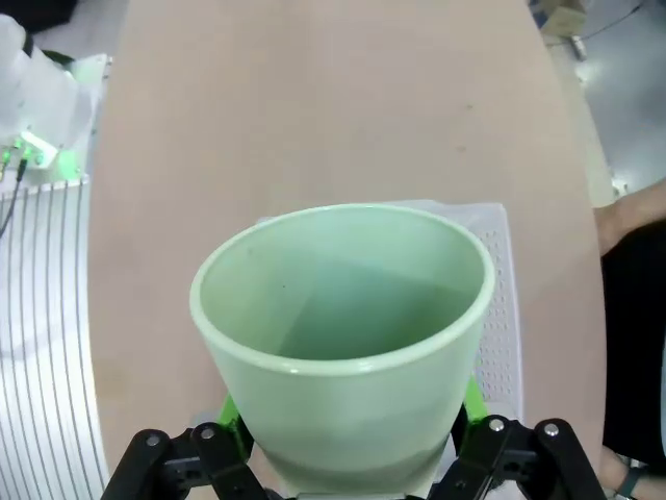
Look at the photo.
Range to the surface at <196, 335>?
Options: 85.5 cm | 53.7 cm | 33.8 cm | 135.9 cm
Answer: 33.8 cm
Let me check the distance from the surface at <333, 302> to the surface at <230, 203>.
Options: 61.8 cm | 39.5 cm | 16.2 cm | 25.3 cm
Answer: 25.3 cm
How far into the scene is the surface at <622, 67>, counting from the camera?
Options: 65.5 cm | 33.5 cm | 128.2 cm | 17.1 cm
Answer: 128.2 cm
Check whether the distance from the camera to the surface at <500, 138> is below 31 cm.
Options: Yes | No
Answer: No
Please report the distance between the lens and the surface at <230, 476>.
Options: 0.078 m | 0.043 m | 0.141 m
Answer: 0.078 m
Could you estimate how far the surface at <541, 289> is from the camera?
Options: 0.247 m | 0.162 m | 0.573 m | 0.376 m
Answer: 0.376 m
